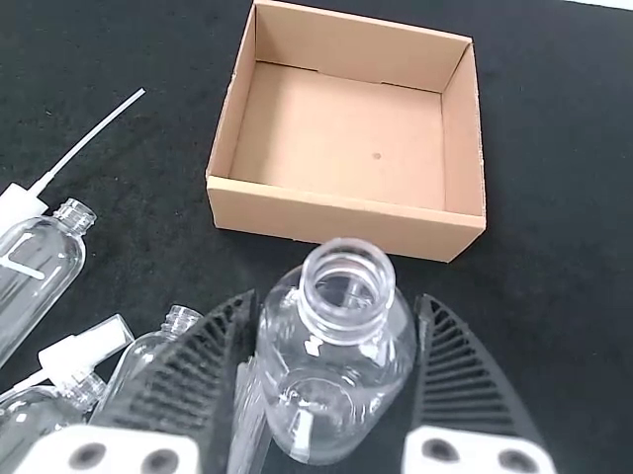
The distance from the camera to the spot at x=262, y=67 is 13.1 in.
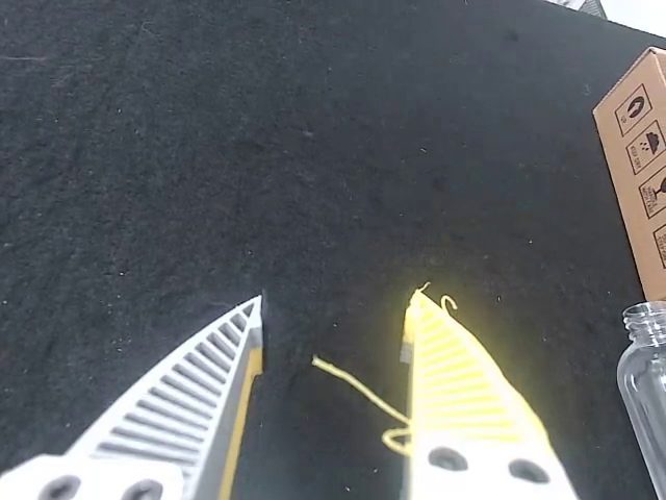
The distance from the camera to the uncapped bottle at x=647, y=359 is 8.0 in.
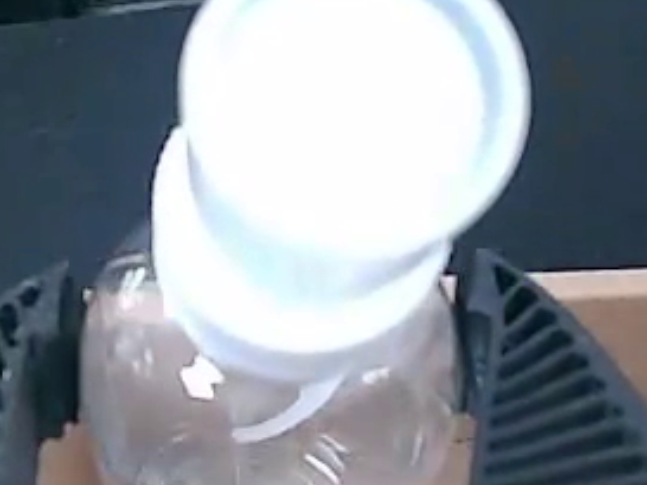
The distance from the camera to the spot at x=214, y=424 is 4.7 in.
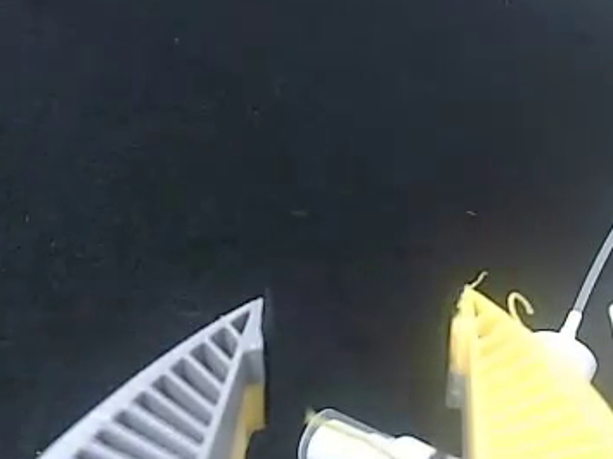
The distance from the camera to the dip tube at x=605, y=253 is 12.4 in.
